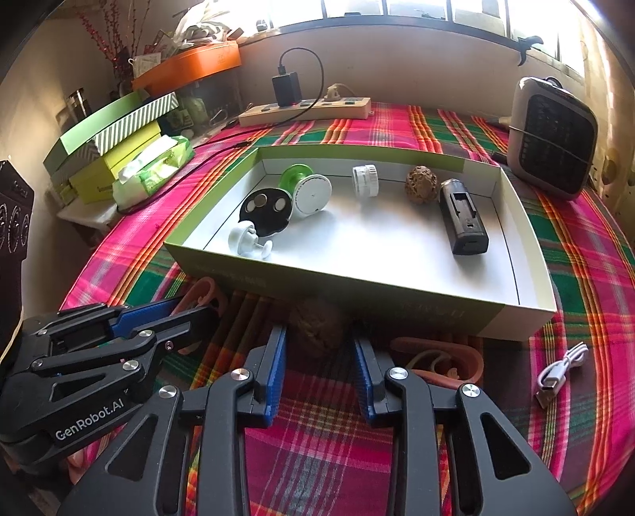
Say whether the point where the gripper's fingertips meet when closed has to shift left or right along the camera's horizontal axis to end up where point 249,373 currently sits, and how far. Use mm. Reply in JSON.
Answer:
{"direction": "left", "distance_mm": 24}

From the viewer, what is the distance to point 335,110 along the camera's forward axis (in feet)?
1.165

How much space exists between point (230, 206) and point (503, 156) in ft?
1.109

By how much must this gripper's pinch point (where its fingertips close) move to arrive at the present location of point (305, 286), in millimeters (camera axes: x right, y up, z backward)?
(-6, 26, 8)

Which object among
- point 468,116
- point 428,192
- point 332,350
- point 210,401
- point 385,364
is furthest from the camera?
point 468,116

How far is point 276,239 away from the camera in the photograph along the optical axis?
181mm

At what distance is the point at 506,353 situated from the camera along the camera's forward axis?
101mm

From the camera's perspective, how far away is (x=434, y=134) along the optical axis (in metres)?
0.292

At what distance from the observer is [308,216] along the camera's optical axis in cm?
19.4

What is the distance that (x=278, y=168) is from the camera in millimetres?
240

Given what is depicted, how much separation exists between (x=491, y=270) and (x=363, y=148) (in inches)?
5.72

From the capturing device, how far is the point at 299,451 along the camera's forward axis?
0.092 meters

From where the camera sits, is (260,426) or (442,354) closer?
(260,426)

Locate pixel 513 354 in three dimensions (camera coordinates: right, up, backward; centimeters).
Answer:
(11.4, -5.1, -9.9)

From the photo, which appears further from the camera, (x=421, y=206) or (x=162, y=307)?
(x=421, y=206)

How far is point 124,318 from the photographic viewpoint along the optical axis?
108 millimetres

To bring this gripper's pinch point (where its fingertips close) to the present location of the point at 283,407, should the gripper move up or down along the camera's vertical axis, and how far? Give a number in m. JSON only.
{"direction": "down", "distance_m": 0.034}

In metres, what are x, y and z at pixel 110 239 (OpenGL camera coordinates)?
(-0.274, 0.035, -0.240)

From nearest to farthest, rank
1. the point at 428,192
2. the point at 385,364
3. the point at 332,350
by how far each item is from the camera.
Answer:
the point at 385,364 < the point at 332,350 < the point at 428,192

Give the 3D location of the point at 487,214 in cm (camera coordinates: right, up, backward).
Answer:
(14.8, 4.5, -16.8)

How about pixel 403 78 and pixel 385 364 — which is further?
pixel 403 78

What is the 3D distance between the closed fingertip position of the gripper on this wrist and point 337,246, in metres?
0.065

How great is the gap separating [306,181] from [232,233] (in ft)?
0.210

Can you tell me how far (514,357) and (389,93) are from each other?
0.543 m

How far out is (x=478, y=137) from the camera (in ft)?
0.943

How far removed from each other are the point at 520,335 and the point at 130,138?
563mm

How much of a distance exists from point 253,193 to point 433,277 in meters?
0.147
